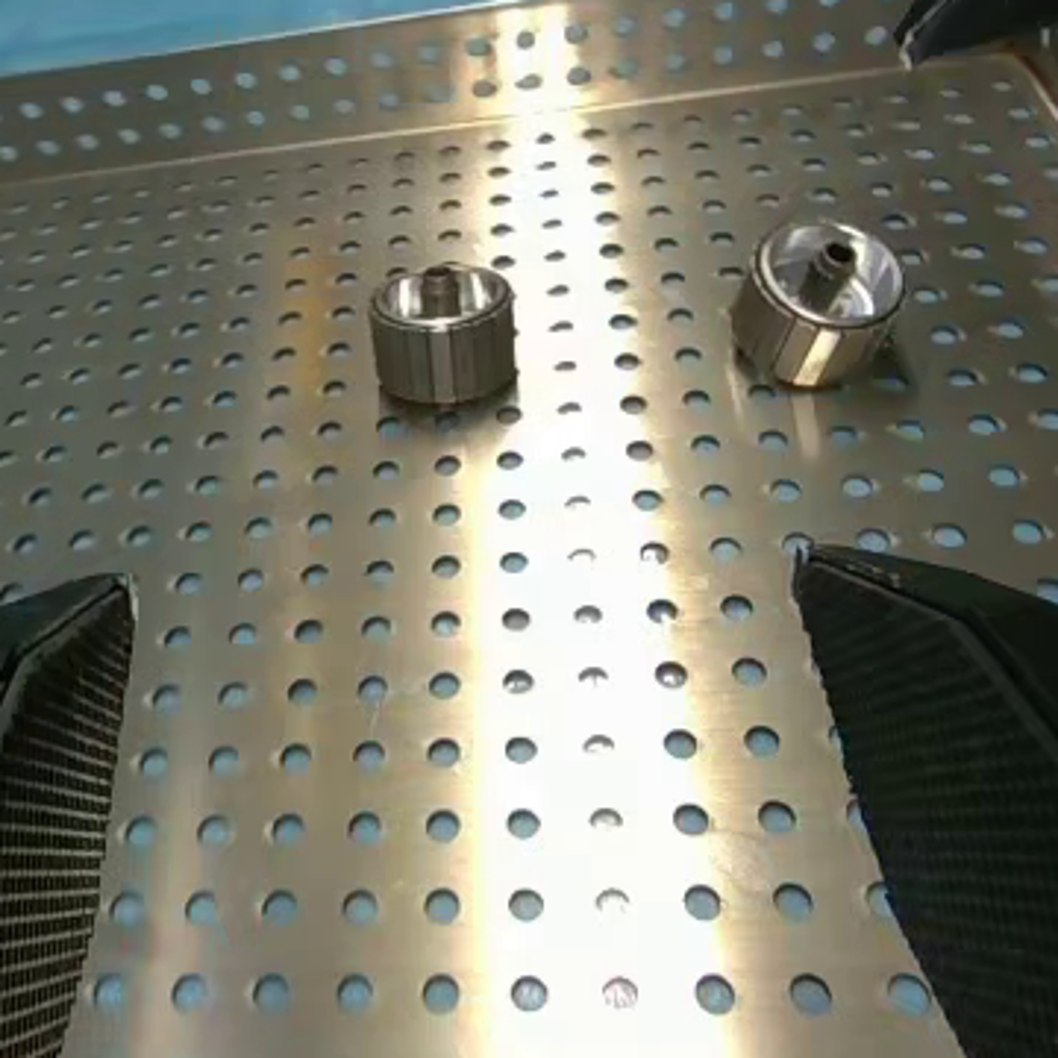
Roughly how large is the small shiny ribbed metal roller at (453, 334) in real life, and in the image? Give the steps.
True size: about 3.5 cm
Opposite edges: (374, 338), (512, 332)
Size in pixels = sqrt((512 - 374)^2 + (338 - 332)^2) = 138 px
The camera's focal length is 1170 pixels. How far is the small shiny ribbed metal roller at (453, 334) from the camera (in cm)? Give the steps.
Depth = focal length * true size / size in pixels = 1170 * 3.5 / 138 = 29.7 cm
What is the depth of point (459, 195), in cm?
36.3
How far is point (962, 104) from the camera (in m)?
0.346
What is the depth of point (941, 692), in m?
0.083
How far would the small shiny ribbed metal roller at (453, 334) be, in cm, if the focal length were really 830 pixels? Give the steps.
Depth = focal length * true size / size in pixels = 830 * 3.5 / 138 = 21.1 cm
